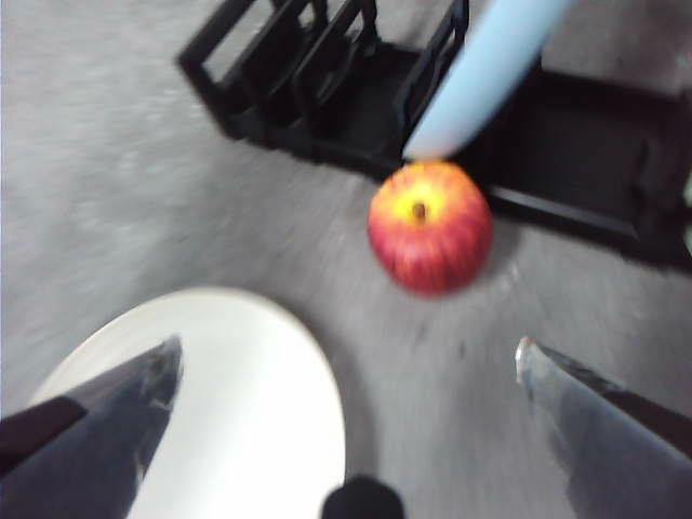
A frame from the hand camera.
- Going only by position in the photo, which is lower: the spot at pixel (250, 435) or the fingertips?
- the spot at pixel (250, 435)
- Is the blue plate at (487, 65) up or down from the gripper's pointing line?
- up
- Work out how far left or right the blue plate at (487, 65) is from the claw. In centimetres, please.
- 5.2 cm to the right
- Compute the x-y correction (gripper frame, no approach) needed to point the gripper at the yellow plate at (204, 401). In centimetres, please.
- 9.1 cm to the left, then 11.7 cm down
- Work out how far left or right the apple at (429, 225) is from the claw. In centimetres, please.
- 3.9 cm to the right
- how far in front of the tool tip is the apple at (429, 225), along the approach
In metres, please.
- ~0.123 m
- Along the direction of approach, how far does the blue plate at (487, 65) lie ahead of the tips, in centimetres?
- ~8.9 cm
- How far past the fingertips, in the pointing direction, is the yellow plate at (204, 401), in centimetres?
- ~13.1 cm
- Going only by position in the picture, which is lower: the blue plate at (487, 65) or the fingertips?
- the fingertips
